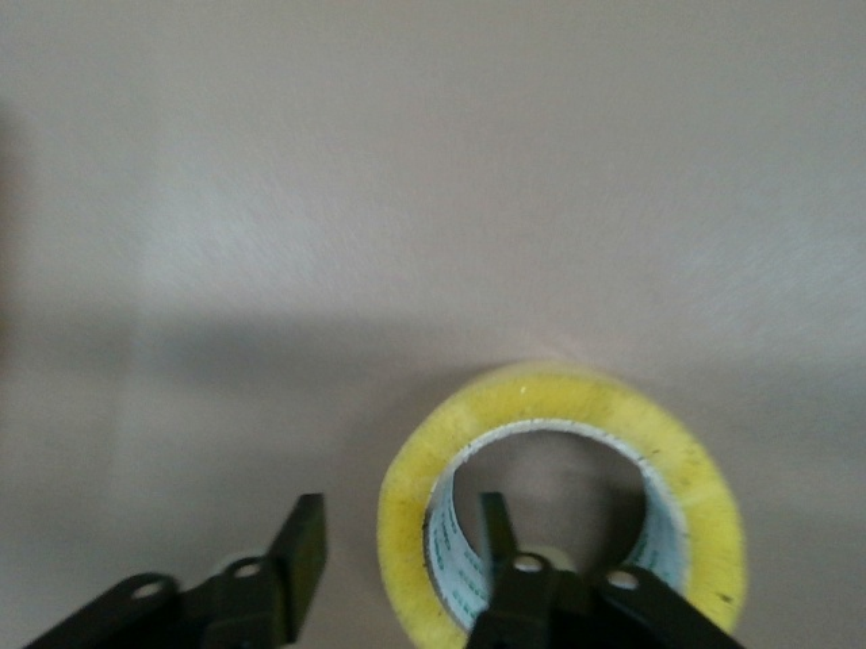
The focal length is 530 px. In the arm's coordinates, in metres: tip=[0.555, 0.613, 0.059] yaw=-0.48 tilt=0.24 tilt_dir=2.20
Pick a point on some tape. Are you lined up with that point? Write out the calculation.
Tape: at (406, 521)
Where the gripper would land: (409, 506)
Offset right in the picture ≈ -0.001 m
Offset up in the picture ≈ -0.005 m
Picture right, in the arm's axes = (cos(yaw), sin(yaw)) = (cos(-0.48), sin(-0.48)) = (0.887, -0.462)
Picture up, in the arm's axes = (-sin(yaw), cos(yaw)) = (0.462, 0.887)
Move = offset right × picture right + offset up × picture up = -0.001 × (0.887, -0.462) + (-0.005) × (0.462, 0.887) = (-0.003, -0.004) m
Goal = tip + move = (0.555, 0.613) + (-0.003, -0.004) = (0.552, 0.609) m
Distance to move = √((-0.003)² + (-0.004)²) = 0.005 m
Lined up (within 0.02 m)? 0.005 < 0.02, so yes
